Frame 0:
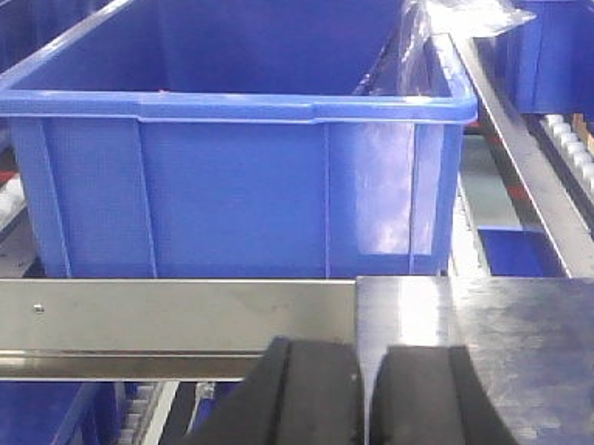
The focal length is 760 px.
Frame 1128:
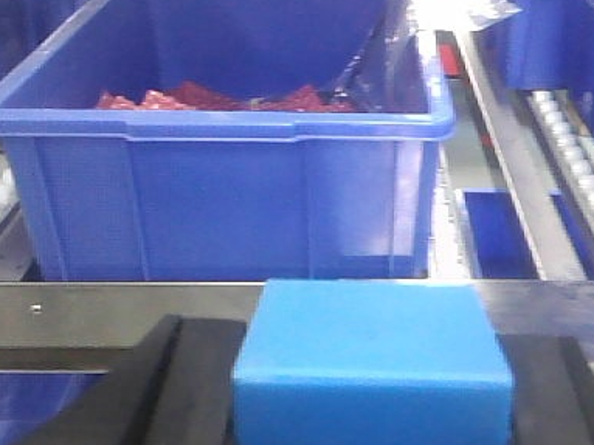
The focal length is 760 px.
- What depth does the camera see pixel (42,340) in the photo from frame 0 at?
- 62.9 cm
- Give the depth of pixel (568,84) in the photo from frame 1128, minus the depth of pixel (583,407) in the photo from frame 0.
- 60.1 cm
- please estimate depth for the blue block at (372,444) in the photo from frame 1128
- 9.8 cm
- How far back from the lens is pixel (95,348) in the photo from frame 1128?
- 66.5 cm
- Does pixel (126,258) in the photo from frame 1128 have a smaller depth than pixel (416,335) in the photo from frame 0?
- nope
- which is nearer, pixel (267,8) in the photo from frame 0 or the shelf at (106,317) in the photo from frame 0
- the shelf at (106,317) in the photo from frame 0
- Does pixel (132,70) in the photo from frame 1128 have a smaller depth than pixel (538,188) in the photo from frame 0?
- nope
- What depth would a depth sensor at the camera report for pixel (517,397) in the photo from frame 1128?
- 10.1 cm
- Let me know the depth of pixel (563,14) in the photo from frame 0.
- 95.8 cm
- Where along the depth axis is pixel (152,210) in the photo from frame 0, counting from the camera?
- 58.8 cm
